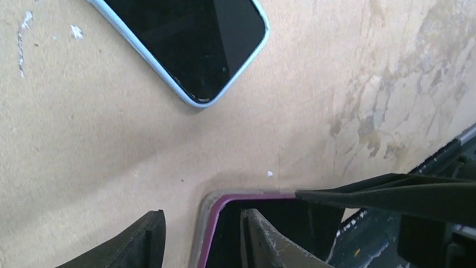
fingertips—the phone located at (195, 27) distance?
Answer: 10.5 centimeters.
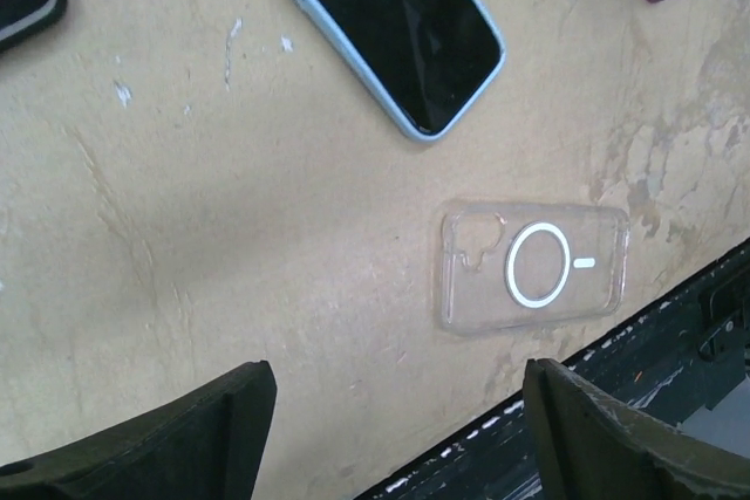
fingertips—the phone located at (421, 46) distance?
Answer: 16.8 centimeters.
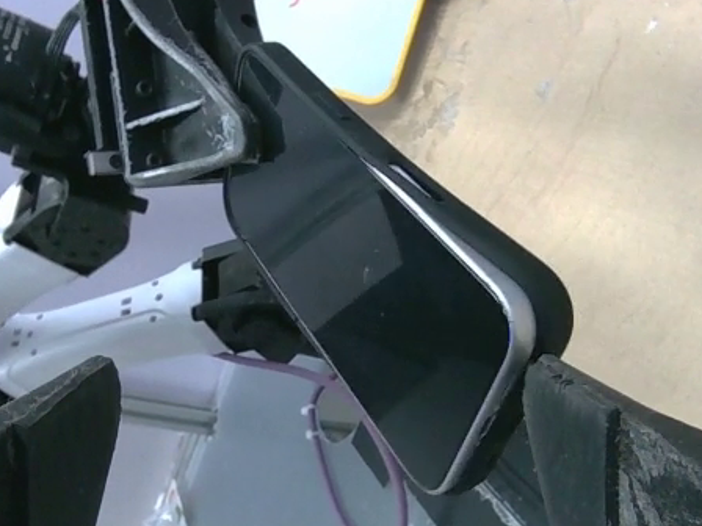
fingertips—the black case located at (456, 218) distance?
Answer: 4.7 centimeters.
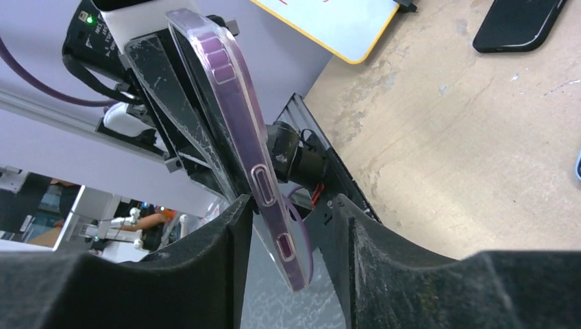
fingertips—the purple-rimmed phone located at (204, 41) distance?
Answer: 8.5 centimeters.
